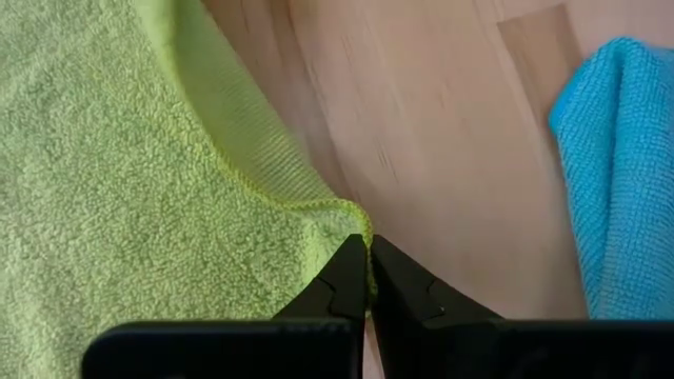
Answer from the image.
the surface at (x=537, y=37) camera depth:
5.7 inches
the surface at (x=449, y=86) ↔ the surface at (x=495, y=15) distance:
1.5 inches
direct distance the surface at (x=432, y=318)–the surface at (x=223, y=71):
5.1 inches
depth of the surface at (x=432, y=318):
2.3 inches
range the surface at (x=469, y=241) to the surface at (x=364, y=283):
3.1 inches
